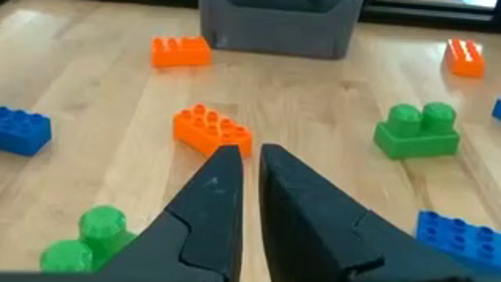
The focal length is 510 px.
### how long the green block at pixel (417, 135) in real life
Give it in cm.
6.5 cm

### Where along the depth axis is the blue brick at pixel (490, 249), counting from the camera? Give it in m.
0.306 m

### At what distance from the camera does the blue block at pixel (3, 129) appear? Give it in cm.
39.8 cm

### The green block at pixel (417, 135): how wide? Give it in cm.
4.2 cm

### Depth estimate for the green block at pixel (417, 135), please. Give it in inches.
16.6 in

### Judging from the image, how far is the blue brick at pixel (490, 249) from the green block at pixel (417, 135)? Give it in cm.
13.1 cm

